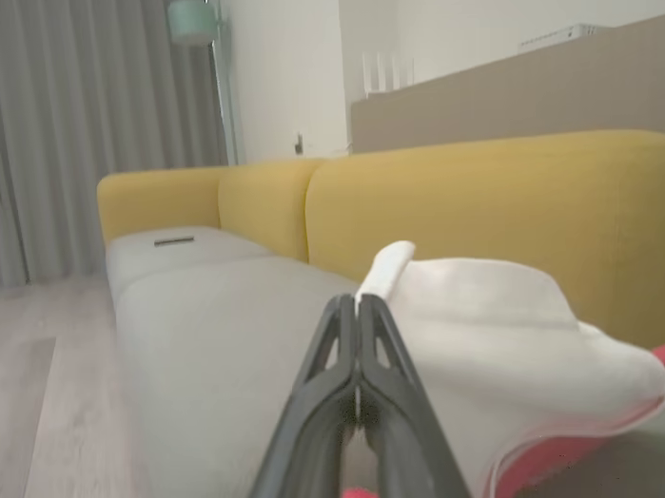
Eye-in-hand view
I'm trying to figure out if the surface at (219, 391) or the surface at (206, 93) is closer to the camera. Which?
surface at (219, 391)
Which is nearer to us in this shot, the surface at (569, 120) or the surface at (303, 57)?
surface at (569, 120)
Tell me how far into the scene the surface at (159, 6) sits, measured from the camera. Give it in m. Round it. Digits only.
3.4
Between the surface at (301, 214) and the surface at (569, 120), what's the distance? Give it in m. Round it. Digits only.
0.9
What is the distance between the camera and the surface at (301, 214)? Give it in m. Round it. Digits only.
1.7
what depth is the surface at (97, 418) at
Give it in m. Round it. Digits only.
1.3
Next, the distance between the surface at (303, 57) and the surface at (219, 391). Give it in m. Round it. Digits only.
1.9
